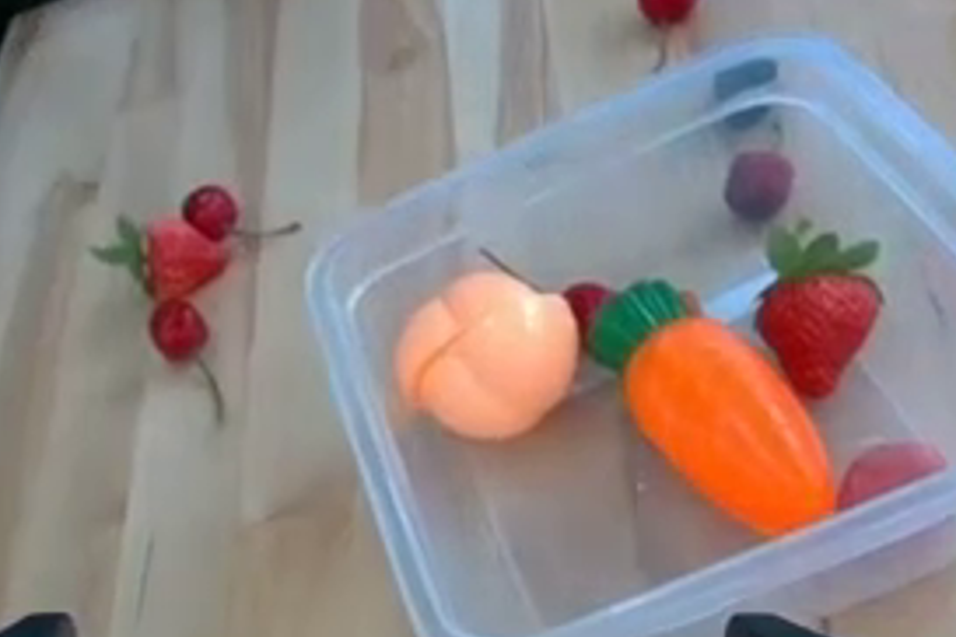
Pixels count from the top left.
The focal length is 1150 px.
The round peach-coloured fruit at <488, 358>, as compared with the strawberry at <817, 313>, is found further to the left in the image.
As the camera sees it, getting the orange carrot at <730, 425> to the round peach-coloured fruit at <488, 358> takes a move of 59 mm left, 21 mm up and 35 mm forward.
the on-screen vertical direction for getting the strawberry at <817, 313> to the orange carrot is down
